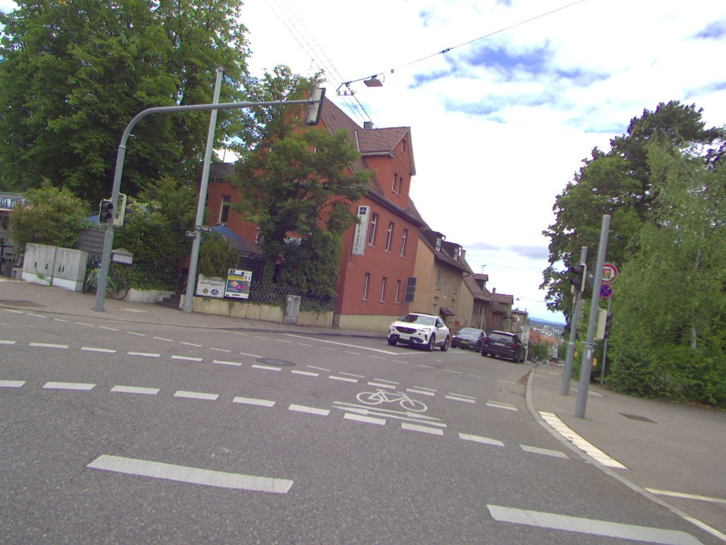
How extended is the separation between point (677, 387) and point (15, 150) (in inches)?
1134

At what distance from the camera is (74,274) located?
15648 mm

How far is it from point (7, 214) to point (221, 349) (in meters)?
16.0

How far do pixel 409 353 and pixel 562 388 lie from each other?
208 inches

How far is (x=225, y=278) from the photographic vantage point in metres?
16.7

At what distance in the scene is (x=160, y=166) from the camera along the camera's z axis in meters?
23.8

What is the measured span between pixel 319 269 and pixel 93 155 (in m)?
11.2

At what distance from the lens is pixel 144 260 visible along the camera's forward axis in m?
16.1

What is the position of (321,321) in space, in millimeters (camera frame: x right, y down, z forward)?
(-2048, 2312, 21765)

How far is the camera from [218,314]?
1678 centimetres

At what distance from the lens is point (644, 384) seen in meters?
11.6

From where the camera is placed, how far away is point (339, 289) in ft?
77.8

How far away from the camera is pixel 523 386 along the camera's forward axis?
11229mm

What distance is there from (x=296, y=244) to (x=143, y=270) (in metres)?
6.89

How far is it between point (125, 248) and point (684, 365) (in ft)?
56.7

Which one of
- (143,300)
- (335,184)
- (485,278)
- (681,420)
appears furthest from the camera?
(485,278)

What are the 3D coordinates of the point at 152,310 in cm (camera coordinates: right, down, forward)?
(-711, 124, 1495)

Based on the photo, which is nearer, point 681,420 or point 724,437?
point 724,437

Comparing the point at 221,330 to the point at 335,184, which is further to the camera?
the point at 335,184

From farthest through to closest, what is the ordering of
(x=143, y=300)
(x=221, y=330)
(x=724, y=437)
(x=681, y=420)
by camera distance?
1. (x=143, y=300)
2. (x=221, y=330)
3. (x=681, y=420)
4. (x=724, y=437)

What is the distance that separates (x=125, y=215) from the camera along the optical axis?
12893 millimetres

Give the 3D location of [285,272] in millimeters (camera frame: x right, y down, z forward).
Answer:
(-3396, 15, 19396)

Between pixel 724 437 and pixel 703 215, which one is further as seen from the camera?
pixel 703 215
